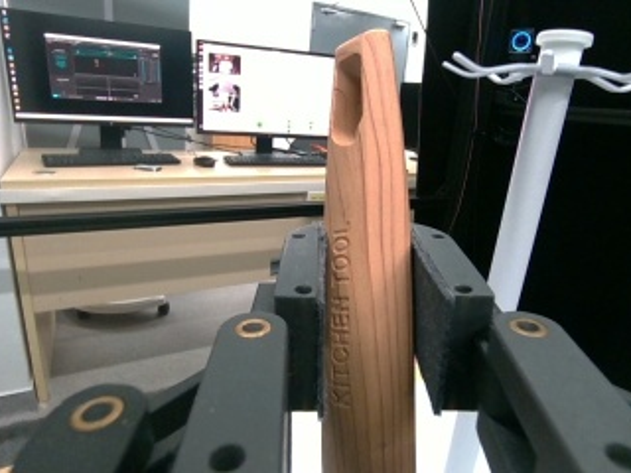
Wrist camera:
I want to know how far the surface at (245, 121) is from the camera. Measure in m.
About 1.74 metres from the camera.
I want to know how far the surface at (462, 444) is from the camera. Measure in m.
About 0.28 metres from the camera.
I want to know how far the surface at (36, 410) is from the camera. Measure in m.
About 1.32 metres from the camera.
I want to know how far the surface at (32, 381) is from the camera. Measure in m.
About 1.33 metres from the camera.
